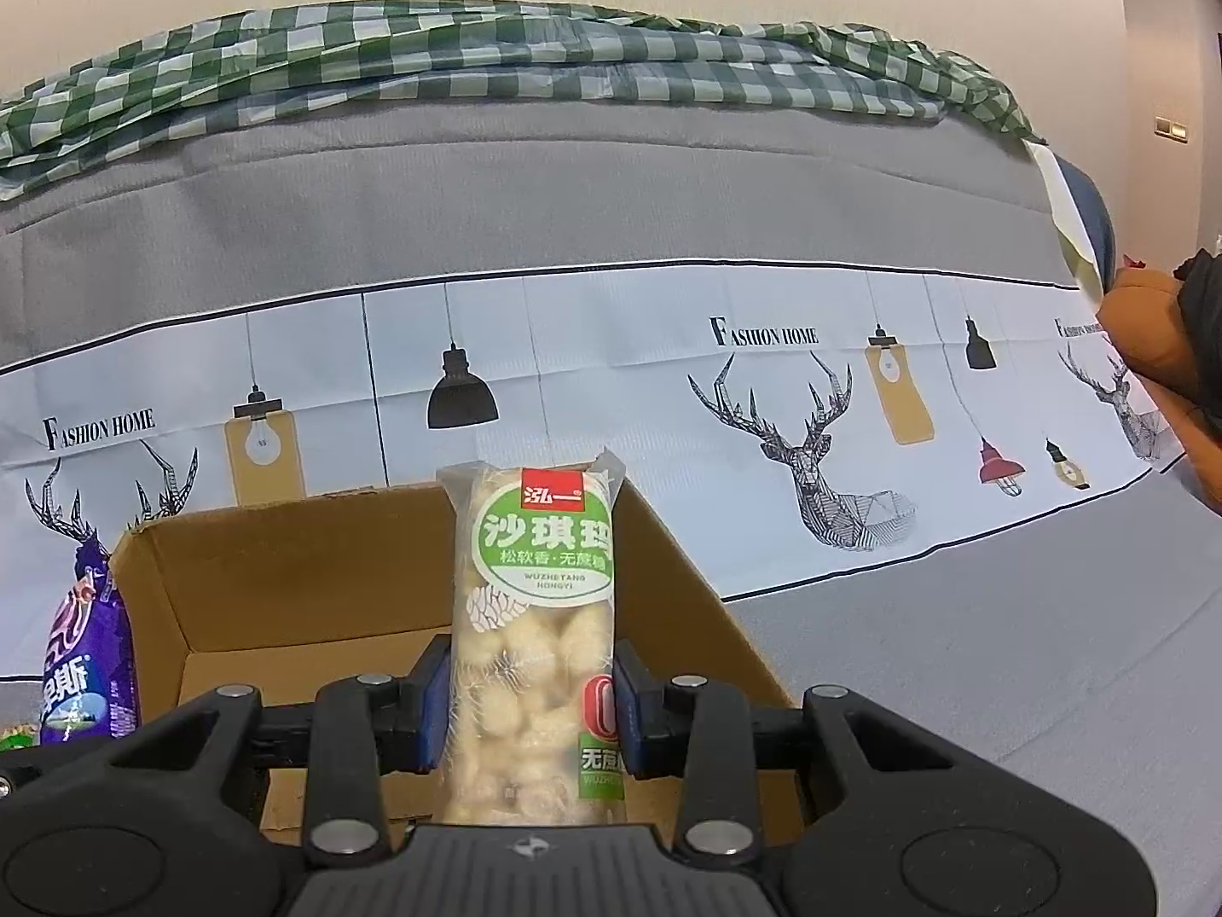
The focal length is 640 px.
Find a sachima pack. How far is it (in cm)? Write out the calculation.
Location: (540, 647)
Opposite edges: (454, 642), (613, 640)
Size in the image = √((613 - 454)² + (642 - 640)²) = 159 px
Actual size ≈ 3.1 cm
Distance = focal length × actual size / size in the image = 640 × 3.1 / 159 = 12.5 cm
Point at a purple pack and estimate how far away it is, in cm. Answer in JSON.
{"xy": [87, 673], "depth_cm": 13.5}
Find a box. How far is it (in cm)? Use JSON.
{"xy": [720, 639], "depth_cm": 25.0}
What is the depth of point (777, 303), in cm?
57.2
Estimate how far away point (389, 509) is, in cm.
34.0
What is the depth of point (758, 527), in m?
0.519
